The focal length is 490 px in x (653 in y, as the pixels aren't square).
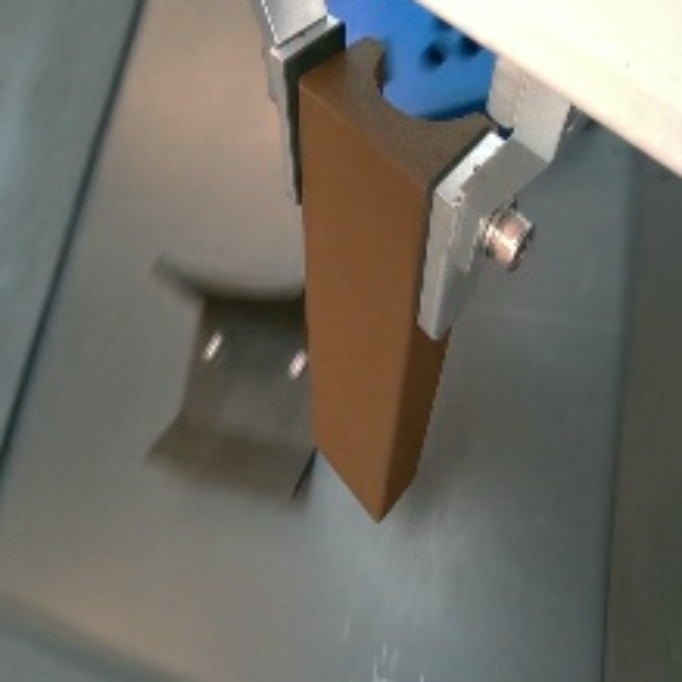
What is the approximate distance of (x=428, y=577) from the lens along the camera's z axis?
33.3cm

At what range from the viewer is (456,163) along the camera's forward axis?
0.113 meters

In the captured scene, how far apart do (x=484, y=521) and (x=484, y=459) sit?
0.104 ft

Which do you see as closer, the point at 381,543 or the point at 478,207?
the point at 478,207

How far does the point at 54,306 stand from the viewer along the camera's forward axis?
46.8 cm

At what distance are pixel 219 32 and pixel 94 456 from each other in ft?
1.077

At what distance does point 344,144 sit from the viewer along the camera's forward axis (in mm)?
126

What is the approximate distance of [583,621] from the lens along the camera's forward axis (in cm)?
30.4

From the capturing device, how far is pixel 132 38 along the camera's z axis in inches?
20.44

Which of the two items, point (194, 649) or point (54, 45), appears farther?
point (54, 45)

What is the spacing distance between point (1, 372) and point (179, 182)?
0.205 metres

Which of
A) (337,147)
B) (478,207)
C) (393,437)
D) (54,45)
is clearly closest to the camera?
(478,207)

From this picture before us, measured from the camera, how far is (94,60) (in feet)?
1.631

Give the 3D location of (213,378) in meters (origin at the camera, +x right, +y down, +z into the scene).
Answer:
(-0.104, 0.023, 0.399)

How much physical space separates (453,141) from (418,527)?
0.865 feet

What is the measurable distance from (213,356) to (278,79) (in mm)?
291

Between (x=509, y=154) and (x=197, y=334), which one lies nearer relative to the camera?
(x=509, y=154)

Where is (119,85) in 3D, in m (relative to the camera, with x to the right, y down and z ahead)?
(-0.232, -0.201, 0.509)

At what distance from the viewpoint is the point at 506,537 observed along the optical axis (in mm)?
326

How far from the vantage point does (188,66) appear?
48.9 cm

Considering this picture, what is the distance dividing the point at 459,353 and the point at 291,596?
7.13 inches

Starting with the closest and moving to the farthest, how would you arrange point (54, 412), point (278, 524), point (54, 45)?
point (278, 524)
point (54, 412)
point (54, 45)

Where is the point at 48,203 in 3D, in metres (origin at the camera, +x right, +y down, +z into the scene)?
(-0.282, -0.099, 0.469)
